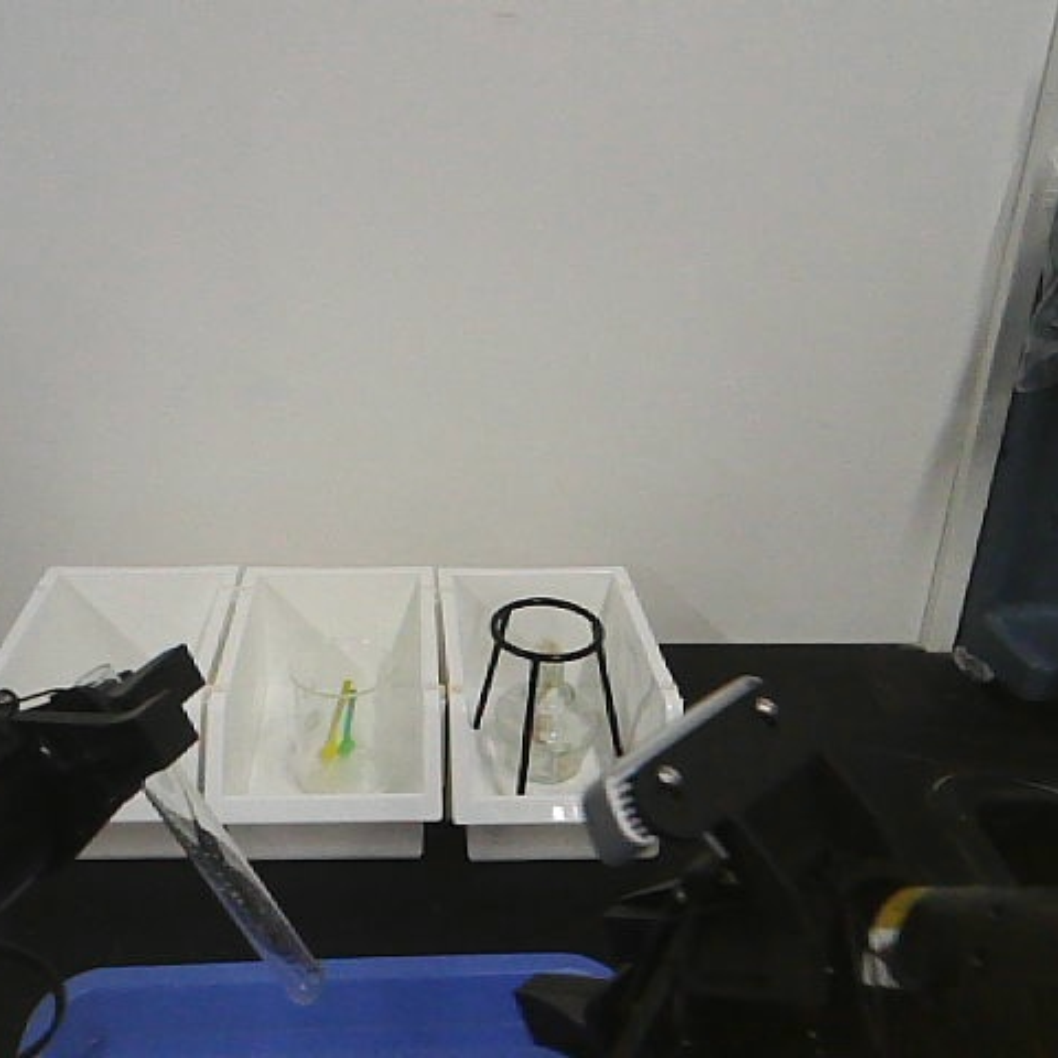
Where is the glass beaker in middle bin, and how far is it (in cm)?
(320, 682), 90.2 cm
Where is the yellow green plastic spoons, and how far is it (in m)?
(340, 741), 0.822 m
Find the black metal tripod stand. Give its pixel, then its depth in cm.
(499, 622), 88.7 cm
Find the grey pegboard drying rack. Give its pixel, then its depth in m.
(1045, 605), 0.941 m
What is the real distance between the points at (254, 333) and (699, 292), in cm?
35.5
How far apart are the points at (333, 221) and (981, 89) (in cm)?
49.1
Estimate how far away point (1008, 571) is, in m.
0.929
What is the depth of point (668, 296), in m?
0.859
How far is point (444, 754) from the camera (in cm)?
71.5
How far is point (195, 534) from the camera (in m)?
0.939
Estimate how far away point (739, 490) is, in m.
0.928
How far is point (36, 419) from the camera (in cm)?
89.7
